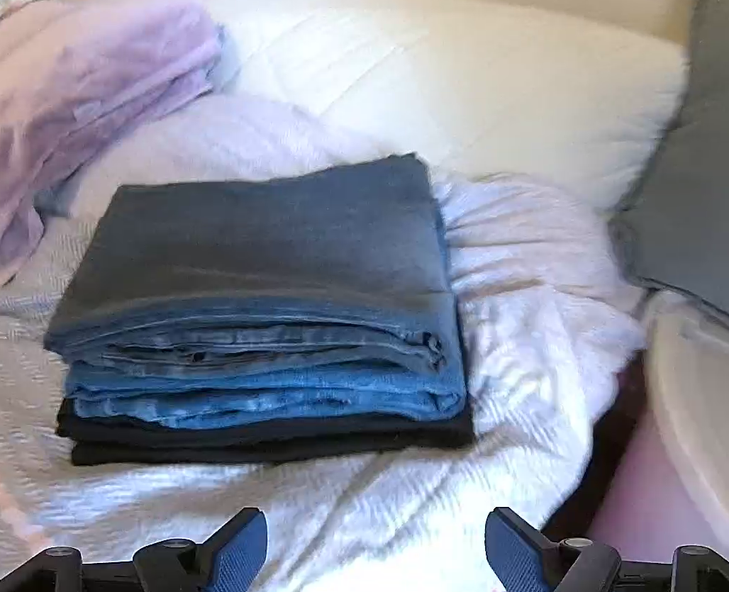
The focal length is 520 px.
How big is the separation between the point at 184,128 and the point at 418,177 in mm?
387

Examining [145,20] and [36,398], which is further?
[145,20]

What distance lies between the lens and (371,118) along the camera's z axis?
0.70 m

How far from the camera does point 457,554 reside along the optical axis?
351 millimetres

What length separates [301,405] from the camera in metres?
0.40

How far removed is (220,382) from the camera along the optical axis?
0.41 m

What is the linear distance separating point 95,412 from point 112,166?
0.47 meters

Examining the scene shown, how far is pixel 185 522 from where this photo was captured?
336 millimetres

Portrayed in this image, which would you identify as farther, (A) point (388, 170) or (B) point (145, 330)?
(A) point (388, 170)

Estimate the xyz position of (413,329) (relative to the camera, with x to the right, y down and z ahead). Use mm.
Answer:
(40, 27, 425)

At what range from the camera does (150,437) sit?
401 millimetres

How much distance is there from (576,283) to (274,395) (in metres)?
0.32

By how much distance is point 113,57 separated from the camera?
2.321ft

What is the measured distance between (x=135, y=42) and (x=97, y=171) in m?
0.22

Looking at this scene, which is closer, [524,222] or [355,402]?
[355,402]

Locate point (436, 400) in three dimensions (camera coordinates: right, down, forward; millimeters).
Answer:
(57, 82, 406)

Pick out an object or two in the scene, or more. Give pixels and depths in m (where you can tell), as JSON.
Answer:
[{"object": "folded black garment", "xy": [266, 442], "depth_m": 0.388}, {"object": "white pillow", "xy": [478, 90]}, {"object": "crumpled lilac garment", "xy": [61, 120]}, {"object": "pale bedspread", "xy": [429, 522]}]

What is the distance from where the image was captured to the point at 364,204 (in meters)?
0.55
